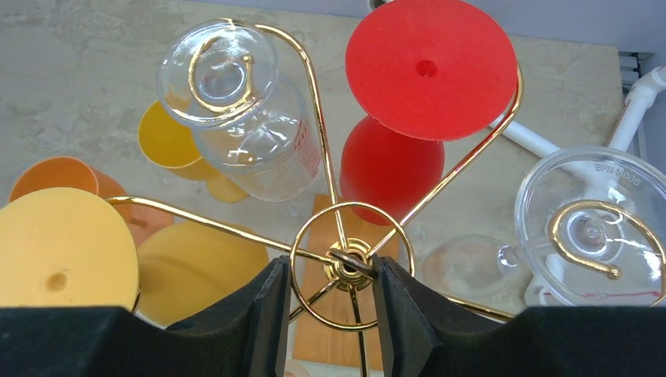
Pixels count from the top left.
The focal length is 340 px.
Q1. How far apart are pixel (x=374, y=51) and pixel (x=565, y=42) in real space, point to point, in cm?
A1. 56.8 cm

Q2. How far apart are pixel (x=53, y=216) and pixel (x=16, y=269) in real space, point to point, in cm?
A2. 2.4 cm

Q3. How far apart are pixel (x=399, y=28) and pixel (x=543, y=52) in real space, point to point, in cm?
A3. 52.3 cm

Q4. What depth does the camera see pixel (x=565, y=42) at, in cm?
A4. 55.5 cm

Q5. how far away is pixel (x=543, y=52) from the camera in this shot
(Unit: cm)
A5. 55.0 cm

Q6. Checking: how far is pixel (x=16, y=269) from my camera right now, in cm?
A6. 13.4 cm

